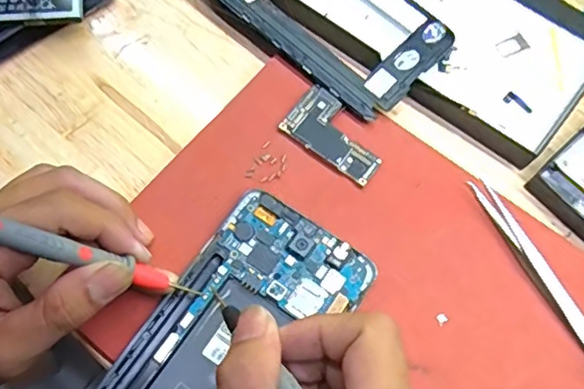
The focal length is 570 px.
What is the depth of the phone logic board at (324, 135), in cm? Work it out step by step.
Edge pixels: (294, 105), (380, 165)
Actual size ≈ 5.6 cm
Apparent size = √((380 - 294)² + (165 - 105)²) = 105 px
Depth = focal length × actual size / apparent size = 570 × 5.6 / 105 = 30.4 cm
